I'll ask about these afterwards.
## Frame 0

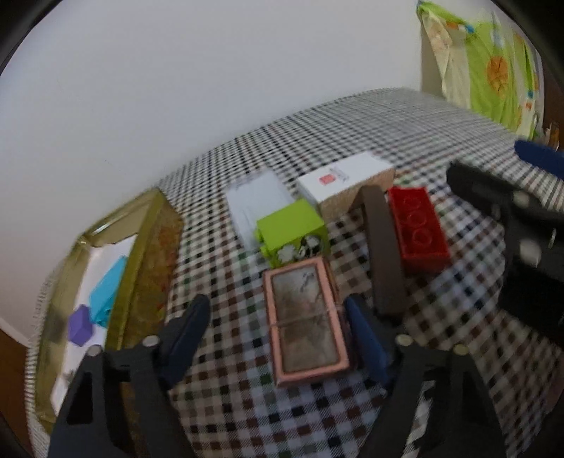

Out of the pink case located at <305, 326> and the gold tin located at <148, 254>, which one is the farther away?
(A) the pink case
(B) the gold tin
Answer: (B) the gold tin
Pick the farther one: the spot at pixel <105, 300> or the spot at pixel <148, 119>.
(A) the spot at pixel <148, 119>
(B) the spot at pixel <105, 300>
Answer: (A) the spot at pixel <148, 119>
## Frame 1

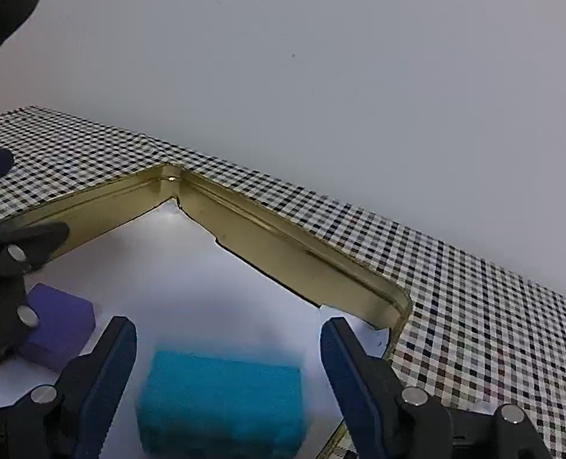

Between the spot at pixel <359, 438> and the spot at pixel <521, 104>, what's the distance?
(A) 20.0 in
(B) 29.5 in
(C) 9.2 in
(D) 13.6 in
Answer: (D) 13.6 in
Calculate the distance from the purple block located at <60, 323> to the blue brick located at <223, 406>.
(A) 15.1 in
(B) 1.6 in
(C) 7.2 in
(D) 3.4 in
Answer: (D) 3.4 in
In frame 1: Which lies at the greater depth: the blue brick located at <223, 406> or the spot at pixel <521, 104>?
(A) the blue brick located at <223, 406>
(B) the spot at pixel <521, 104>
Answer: (B) the spot at pixel <521, 104>
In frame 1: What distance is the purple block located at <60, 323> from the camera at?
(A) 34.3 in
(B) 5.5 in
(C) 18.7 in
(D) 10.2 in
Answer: (B) 5.5 in
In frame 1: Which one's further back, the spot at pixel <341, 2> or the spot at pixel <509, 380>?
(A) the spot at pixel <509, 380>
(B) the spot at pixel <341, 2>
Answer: (B) the spot at pixel <341, 2>
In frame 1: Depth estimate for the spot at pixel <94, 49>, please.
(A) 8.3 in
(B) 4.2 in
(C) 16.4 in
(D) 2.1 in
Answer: (C) 16.4 in
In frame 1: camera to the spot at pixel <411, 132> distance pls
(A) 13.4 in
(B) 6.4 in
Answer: (A) 13.4 in
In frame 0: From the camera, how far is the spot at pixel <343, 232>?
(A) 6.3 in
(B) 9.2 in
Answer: (A) 6.3 in
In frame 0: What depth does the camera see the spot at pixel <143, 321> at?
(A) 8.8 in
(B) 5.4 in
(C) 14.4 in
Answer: (B) 5.4 in
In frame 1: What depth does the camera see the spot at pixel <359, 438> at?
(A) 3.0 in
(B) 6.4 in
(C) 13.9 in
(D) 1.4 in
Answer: (A) 3.0 in
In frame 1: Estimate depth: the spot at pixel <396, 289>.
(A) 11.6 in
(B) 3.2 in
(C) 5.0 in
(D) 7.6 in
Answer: (D) 7.6 in
